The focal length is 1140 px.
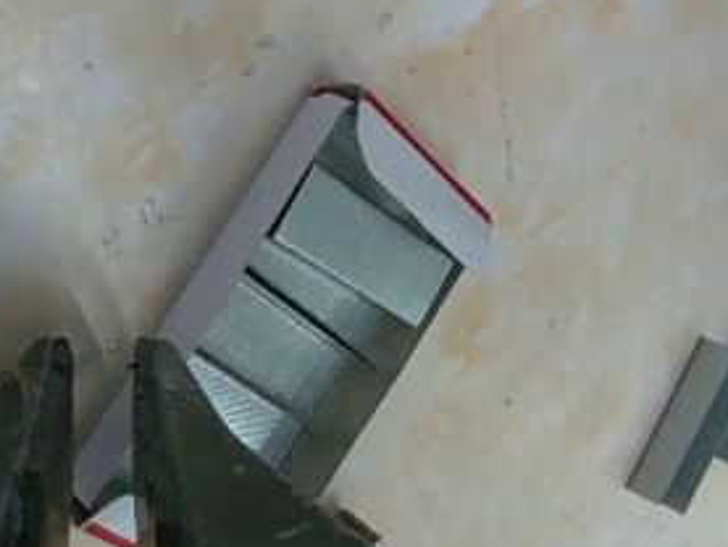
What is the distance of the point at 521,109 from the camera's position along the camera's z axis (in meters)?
0.198

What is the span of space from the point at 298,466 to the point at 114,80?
0.069 m

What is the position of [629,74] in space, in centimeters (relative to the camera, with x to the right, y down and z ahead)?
(4.5, -3.5, 21.5)

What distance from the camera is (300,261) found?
16.5cm

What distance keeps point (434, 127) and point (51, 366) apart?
0.080 m

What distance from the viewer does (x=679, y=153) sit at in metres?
0.234

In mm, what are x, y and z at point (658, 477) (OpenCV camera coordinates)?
(60, 43, 263)

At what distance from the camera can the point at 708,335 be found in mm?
264

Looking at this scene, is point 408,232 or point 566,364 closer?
point 408,232

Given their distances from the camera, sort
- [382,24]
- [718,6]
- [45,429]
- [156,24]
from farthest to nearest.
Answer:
[718,6] > [382,24] > [156,24] > [45,429]

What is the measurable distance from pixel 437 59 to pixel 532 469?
9.2 cm

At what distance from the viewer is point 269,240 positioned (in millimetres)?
161

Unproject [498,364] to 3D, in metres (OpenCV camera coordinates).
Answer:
(0.023, 0.016, 0.217)

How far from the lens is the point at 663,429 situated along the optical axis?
26.2 cm

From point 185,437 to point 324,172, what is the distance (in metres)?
0.063

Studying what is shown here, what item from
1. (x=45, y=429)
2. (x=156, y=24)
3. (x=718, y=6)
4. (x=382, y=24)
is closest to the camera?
(x=45, y=429)

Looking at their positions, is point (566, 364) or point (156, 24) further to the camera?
point (566, 364)

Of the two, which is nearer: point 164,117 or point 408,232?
point 164,117

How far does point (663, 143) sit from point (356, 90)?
8.4 centimetres

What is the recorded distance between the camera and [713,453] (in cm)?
26.6

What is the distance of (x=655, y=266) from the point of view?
24.1 cm

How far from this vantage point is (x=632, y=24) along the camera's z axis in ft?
0.692

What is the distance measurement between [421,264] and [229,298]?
0.034 m
